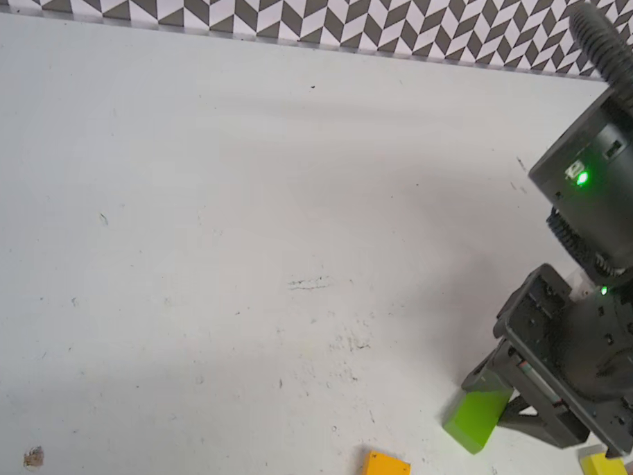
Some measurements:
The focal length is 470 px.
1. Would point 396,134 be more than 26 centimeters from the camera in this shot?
yes
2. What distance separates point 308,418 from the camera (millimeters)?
298 millimeters
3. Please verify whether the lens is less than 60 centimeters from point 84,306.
yes
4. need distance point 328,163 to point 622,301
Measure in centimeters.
29.3 centimeters
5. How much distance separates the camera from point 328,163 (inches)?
18.0 inches
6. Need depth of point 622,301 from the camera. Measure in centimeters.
21.1 centimeters
